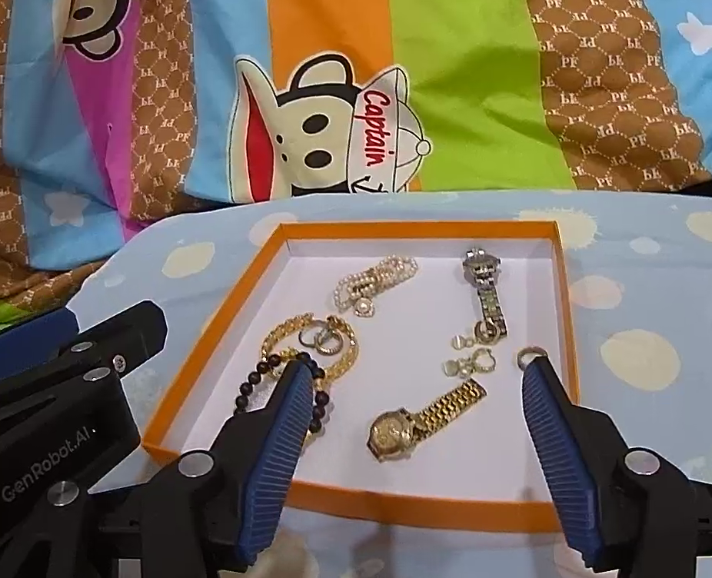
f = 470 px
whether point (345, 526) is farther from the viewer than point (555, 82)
no
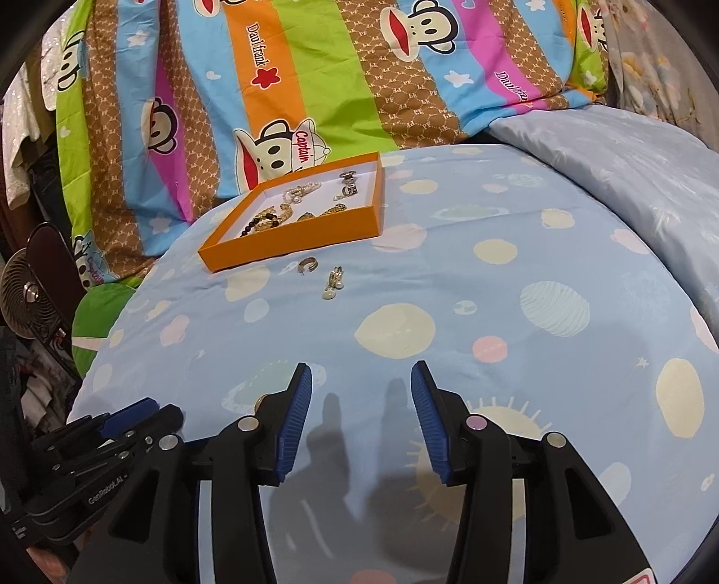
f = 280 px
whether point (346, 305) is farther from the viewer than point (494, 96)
no
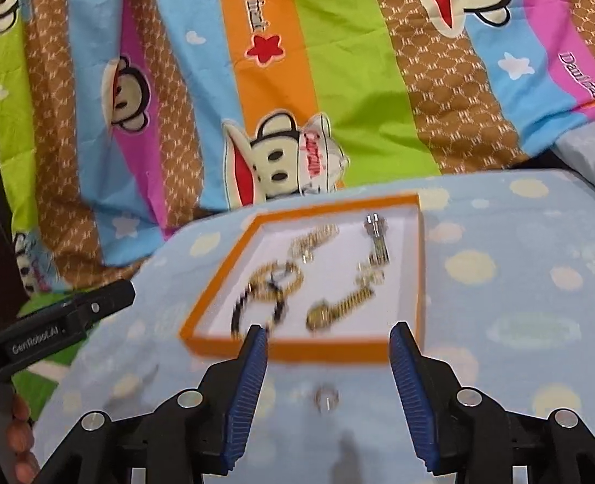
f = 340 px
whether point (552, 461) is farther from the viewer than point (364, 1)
no
